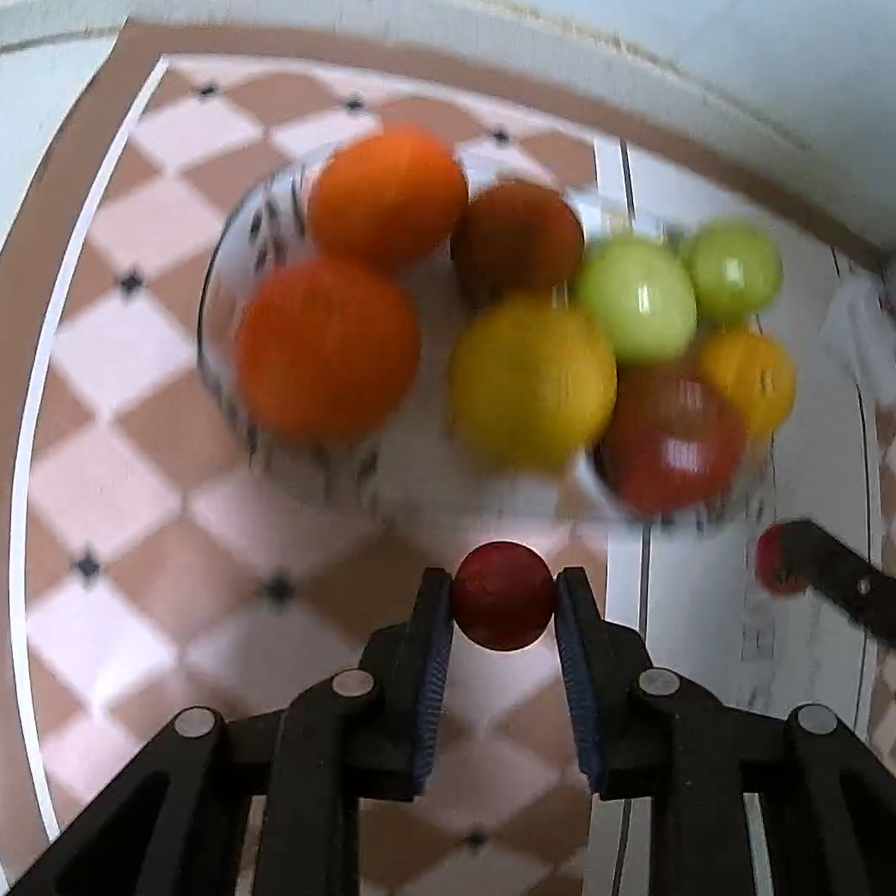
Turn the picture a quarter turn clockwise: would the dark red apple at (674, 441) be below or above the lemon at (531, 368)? below
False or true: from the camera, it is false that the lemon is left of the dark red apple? false
